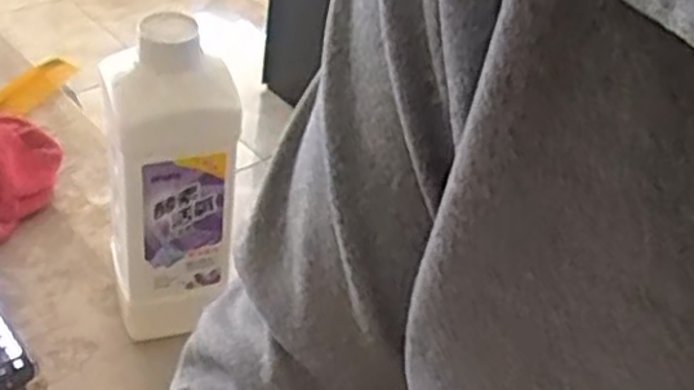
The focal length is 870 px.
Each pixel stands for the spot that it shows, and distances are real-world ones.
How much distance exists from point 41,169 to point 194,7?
2.091 metres

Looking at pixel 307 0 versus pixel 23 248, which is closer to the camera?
pixel 23 248

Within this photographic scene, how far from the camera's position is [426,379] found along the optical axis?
0.767 feet

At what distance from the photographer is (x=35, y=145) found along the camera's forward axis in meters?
0.728

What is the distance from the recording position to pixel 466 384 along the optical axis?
22.5 cm

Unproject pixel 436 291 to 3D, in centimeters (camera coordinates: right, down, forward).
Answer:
(2.2, 2.4, 22.2)

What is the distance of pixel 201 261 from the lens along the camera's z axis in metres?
0.599

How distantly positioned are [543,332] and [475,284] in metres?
0.020

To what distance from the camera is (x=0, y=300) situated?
64.3 cm

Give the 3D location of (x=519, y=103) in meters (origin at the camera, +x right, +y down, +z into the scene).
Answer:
(0.039, -0.021, 0.205)

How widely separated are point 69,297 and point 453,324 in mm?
500

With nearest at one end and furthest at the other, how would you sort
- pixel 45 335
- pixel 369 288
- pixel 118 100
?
pixel 369 288 < pixel 118 100 < pixel 45 335

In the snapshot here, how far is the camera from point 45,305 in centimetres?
65.1

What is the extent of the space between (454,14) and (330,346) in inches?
4.72

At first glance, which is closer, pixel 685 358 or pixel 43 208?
pixel 685 358

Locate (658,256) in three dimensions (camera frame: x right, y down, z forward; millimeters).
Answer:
(71, 14, 207)

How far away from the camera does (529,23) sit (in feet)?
0.657

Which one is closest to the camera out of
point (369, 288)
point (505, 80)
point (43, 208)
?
point (505, 80)

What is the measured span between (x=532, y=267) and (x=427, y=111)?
0.176ft

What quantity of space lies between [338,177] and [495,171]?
0.223ft

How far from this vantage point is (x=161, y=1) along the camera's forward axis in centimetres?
263.2

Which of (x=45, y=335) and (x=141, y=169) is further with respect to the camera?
(x=45, y=335)

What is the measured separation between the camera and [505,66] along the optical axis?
203 mm
